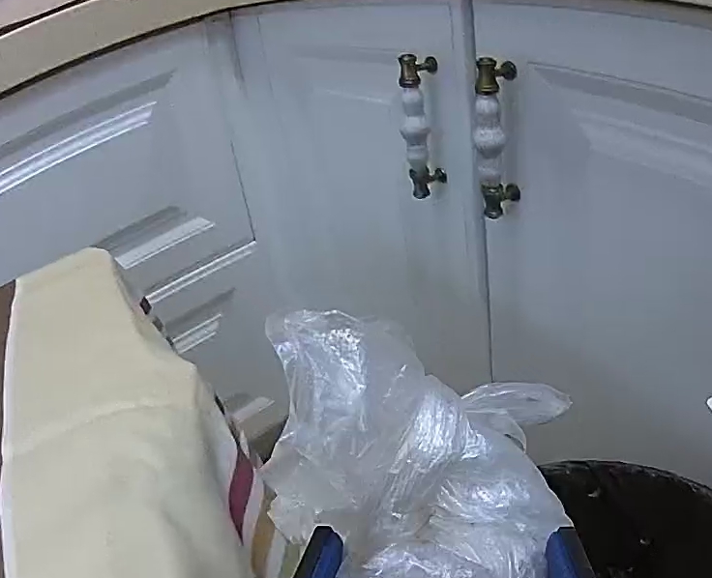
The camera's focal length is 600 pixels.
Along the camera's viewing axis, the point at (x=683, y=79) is 27.8 cm out.
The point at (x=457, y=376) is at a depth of 61.3 cm.
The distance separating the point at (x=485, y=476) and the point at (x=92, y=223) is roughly 67.4 cm.
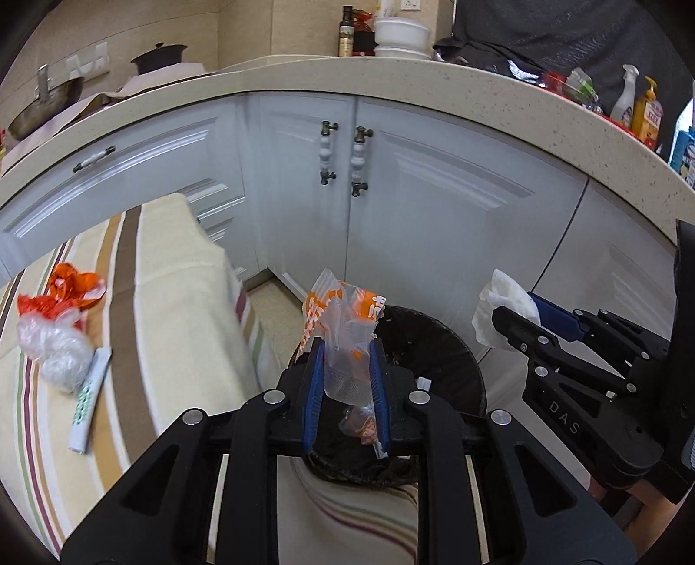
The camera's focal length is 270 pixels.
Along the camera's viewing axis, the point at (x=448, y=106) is 23.8 cm out.
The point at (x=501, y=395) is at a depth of 41.2 cm.
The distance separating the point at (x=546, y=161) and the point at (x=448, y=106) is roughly 12.5 cm.
